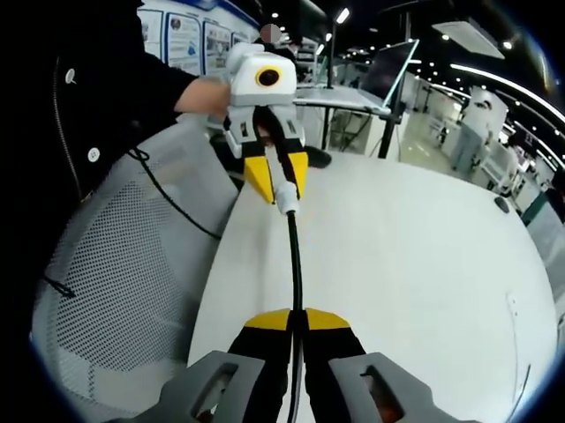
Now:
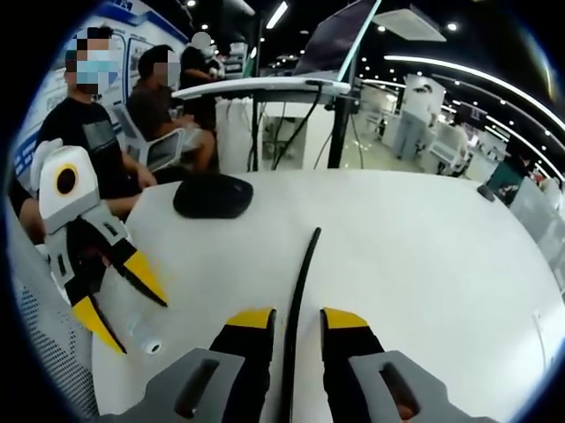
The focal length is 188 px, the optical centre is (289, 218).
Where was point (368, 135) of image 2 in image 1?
[430, 141]
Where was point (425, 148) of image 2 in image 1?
[479, 164]
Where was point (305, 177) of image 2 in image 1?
[362, 161]
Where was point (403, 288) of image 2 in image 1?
[392, 212]
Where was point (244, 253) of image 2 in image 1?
[325, 182]
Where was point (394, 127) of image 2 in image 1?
[454, 137]
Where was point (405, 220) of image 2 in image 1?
[409, 191]
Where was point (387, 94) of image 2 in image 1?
[454, 102]
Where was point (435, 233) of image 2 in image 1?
[427, 203]
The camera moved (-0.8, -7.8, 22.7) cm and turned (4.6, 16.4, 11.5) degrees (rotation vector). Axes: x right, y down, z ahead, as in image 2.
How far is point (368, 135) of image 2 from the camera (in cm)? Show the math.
Match in image 1: (430, 141)
Lens distortion: too large to triangulate
Depth by eye ≈ 350.2 cm
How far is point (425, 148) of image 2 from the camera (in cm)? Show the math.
Match in image 1: (479, 164)
Lens distortion: too large to triangulate
Depth by eye ≈ 219.3 cm
